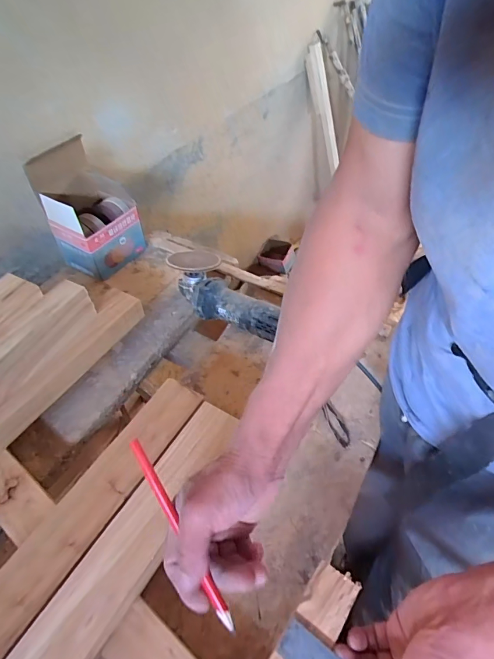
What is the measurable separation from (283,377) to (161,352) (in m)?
0.369

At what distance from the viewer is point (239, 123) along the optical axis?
3.767 feet

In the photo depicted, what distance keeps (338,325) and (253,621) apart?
0.326 metres

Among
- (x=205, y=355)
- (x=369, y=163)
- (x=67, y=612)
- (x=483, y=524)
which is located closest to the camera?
(x=369, y=163)

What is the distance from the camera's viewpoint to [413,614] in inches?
11.94

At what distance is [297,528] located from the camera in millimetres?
463

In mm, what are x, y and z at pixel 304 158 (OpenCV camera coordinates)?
(234, -694, 1565)

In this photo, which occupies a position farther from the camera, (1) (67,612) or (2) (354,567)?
(2) (354,567)

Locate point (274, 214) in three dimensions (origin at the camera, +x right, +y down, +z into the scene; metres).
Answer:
(0.116, -0.483, 1.613)

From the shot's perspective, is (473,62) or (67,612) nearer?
(473,62)

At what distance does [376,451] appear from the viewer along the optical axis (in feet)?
1.762

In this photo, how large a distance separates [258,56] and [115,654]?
143.3cm

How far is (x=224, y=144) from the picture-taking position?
1138 millimetres

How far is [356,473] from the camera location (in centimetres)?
50.3

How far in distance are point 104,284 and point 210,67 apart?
83.0cm

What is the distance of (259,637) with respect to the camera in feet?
1.290

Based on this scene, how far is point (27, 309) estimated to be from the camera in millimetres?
507

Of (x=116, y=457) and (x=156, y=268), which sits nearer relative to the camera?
(x=116, y=457)

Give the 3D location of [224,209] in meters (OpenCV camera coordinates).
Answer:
(-0.075, -0.402, 1.289)

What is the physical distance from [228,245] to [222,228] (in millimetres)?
134

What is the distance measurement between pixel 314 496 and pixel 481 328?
0.336 m

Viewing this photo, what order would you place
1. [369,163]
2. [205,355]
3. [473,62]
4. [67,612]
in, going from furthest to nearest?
[205,355]
[67,612]
[369,163]
[473,62]

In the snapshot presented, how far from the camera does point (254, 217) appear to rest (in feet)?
4.969
